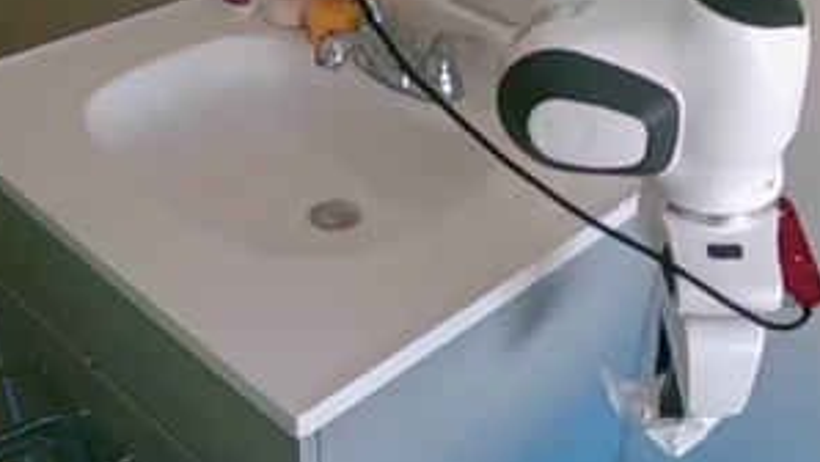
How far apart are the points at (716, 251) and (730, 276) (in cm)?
1.8
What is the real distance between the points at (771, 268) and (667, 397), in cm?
17.7
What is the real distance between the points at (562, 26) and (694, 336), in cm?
19.9
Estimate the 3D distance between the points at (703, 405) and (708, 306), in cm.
7.2
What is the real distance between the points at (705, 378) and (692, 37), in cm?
20.7
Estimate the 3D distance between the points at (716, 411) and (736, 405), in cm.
1.2
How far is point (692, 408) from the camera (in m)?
0.67
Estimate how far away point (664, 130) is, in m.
0.60
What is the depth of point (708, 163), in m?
0.63
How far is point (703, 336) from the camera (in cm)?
64.1
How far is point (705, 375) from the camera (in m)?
0.65
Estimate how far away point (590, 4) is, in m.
0.64
